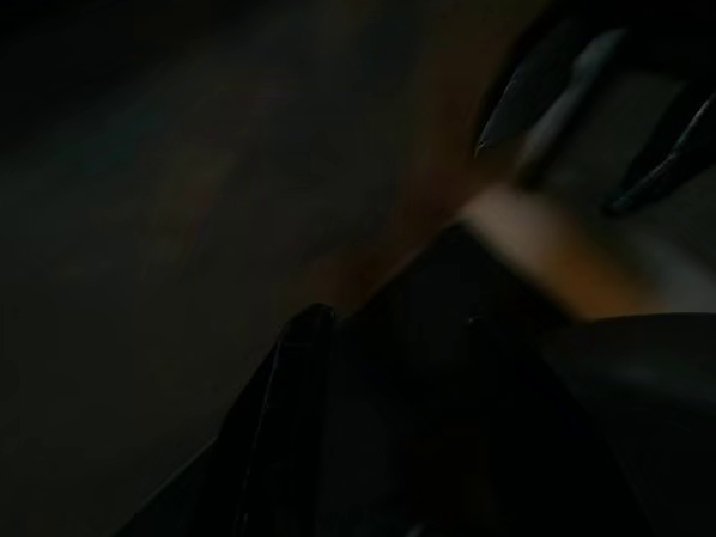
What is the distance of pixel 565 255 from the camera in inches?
35.33

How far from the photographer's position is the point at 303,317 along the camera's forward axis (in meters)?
0.103

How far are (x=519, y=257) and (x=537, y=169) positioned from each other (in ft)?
0.554

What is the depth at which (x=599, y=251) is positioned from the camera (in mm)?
880

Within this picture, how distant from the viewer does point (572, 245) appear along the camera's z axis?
893mm

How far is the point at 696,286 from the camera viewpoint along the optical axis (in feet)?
2.723

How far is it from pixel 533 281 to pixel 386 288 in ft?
1.008

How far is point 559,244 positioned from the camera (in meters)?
0.900

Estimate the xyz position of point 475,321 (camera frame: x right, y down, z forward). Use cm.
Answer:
(2.9, 1.3, 11.7)

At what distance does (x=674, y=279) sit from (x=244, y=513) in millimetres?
970

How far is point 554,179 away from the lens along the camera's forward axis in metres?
0.895

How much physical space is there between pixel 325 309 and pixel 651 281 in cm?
91.9

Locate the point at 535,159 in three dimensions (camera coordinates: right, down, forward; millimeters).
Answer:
(319, -196, 860)

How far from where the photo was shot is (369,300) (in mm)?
789

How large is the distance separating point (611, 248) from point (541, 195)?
0.157 m

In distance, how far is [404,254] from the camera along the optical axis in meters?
0.778

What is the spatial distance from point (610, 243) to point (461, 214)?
0.304m

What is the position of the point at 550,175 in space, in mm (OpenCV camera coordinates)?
(360, -175, 897)
